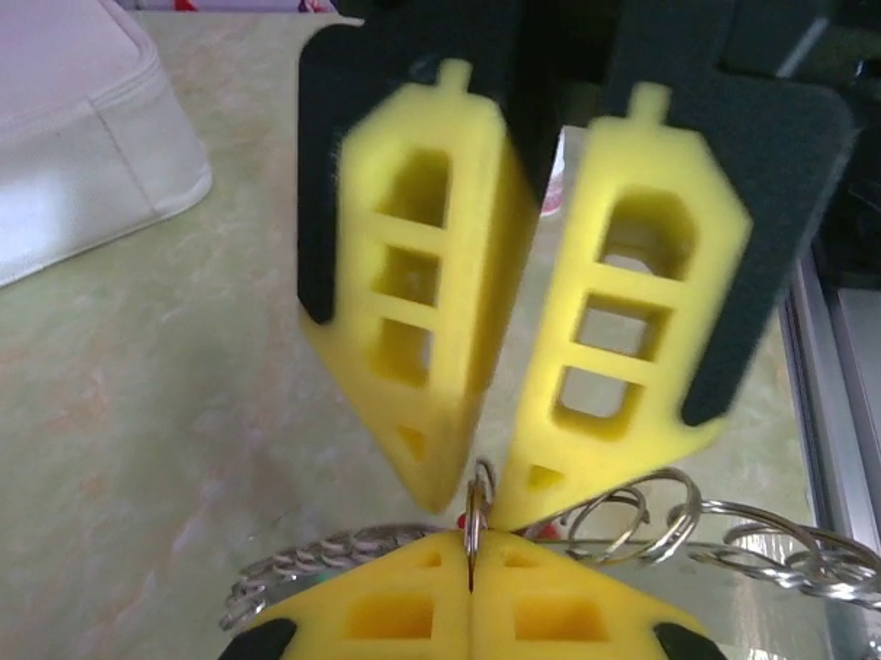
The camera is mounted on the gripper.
(1) does the white case at pixel (102, 151) fall within 700 millimetres of gripper tips
Solution: yes
